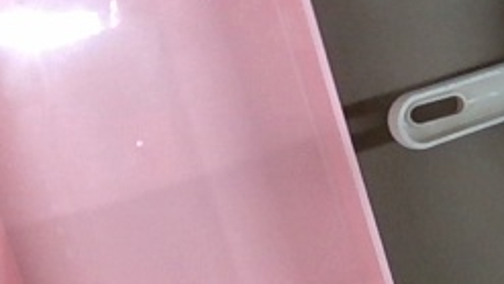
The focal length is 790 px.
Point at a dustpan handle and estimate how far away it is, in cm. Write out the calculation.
Position in the image: (456, 107)
Endpoints: (477, 71), (494, 123)
Apparent size = sqrt((494 - 477)^2 + (123 - 71)^2) = 55 px
True size: about 3.1 cm
Distance = focal length * true size / apparent size = 790 * 3.1 / 55 = 44.5 cm
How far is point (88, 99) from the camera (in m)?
0.518
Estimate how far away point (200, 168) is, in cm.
52.2
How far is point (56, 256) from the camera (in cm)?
53.2
